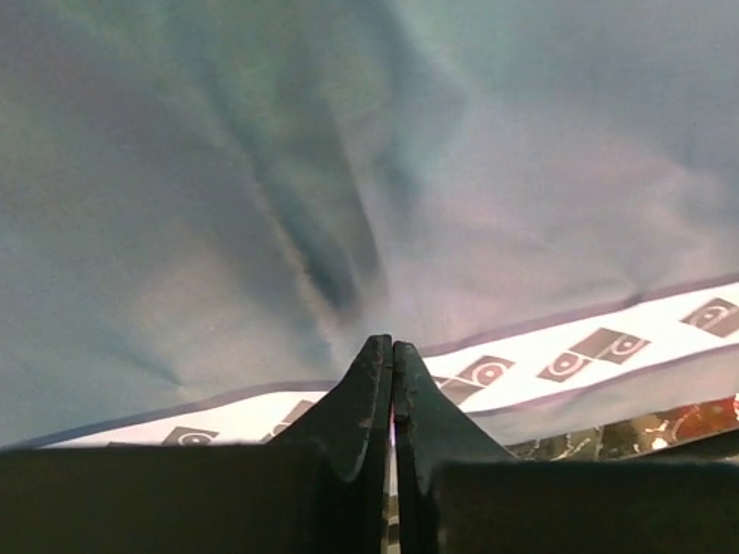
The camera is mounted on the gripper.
Q: Tell me the distance between the spot at pixel (184,78) and the spot at pixel (39,69). Give it in millimetres. Answer in a sentence.
A: Taking depth into account, the spot at pixel (184,78) and the spot at pixel (39,69) are 23 millimetres apart.
Q: Tell me the distance between the spot at pixel (173,234) and the spot at pixel (553,91). Give it in millimetres. Answer in a sentence.
A: Taking depth into account, the spot at pixel (173,234) and the spot at pixel (553,91) are 89 millimetres apart.
Q: Tell me the distance between the spot at pixel (350,311) and the spot at pixel (222,212). Give it in millimetres. Answer in a sentence.
A: Taking depth into account, the spot at pixel (350,311) and the spot at pixel (222,212) are 50 millimetres apart.
Q: checking depth order, the spot at pixel (39,69) or the spot at pixel (350,311) nearer the camera? Answer in a sentence.
A: Comparing the spot at pixel (39,69) and the spot at pixel (350,311), the smaller distance from the camera belongs to the spot at pixel (39,69).
Q: is the spot at pixel (173,234) closer than 60 millimetres to the camera
A: no
Q: At what distance from the camera does the spot at pixel (184,78) appear, in millimetres? Answer in a sentence.
A: In camera coordinates, the spot at pixel (184,78) has a depth of 106 millimetres.
Q: What's the range from the camera to the spot at pixel (143,34), in millimetres? Answer in a sentence.
A: The camera is separated from the spot at pixel (143,34) by 100 millimetres.
Q: Quick one: depth of the spot at pixel (553,91), in millimetres? Answer in a sentence.
A: Relative to the camera, the spot at pixel (553,91) sits at a depth of 119 millimetres.
